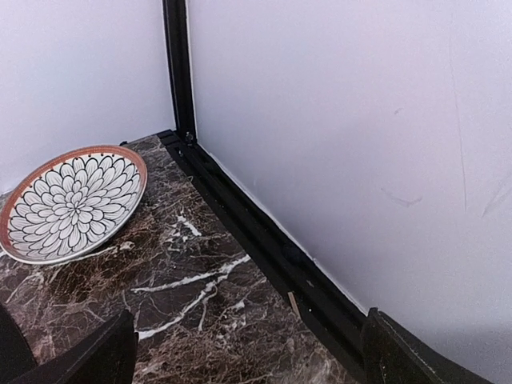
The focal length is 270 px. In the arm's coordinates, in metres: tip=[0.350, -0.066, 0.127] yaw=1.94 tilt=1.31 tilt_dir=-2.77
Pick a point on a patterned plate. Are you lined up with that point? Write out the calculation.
Patterned plate: at (78, 198)
Where the gripper would land if it went straight down: (248, 382)
Offset right in the image ≈ -0.219 m
Offset up in the image ≈ 0.190 m
Image right, in the arm's axes = (cos(yaw), sin(yaw)) = (cos(1.94), sin(1.94)) = (-0.361, 0.933)
Image up, in the arm's axes = (-sin(yaw), cos(yaw)) = (-0.933, -0.361)
Move = offset right * image right + offset up * image up = -0.219 * (-0.361, 0.933) + 0.190 * (-0.933, -0.361) = (-0.098, -0.273) m
Target = tip + move = (0.350, -0.066) + (-0.098, -0.273) = (0.252, -0.339) m
Distance to move = sqrt((-0.098)^2 + (-0.273)^2) = 0.290 m
Lined up (within 0.02 m)? 0.290 >= 0.02, so no
